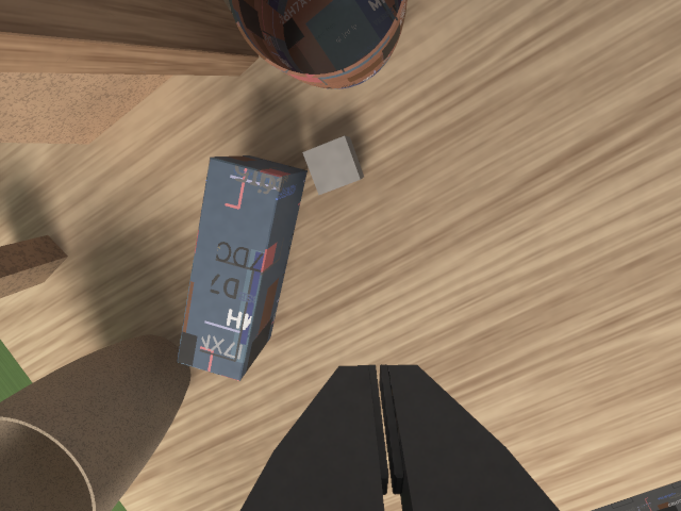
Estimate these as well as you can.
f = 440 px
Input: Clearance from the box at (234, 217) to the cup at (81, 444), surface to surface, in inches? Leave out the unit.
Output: 1.1
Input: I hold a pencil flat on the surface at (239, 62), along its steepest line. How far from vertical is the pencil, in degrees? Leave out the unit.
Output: 0
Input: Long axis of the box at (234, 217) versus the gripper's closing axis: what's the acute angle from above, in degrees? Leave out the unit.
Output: 76
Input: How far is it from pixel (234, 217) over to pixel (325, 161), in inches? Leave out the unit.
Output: 2.5
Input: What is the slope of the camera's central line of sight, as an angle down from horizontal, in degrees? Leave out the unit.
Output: 74
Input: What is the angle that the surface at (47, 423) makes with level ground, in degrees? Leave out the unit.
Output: 90
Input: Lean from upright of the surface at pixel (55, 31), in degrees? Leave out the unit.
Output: 14
